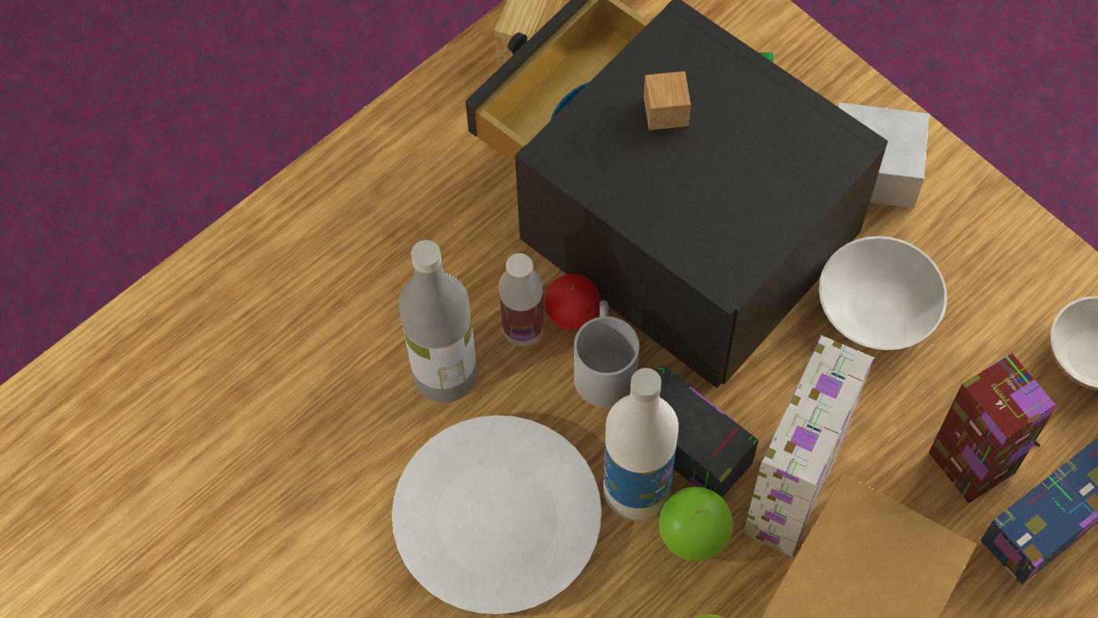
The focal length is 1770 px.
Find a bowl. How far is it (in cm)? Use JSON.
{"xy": [883, 292], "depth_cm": 211.8}
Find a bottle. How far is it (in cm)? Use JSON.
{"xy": [438, 328], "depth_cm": 189.5}
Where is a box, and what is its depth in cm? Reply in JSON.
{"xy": [706, 438], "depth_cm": 196.6}
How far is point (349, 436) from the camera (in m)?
2.050
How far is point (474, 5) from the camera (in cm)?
345.4
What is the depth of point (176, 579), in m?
1.977
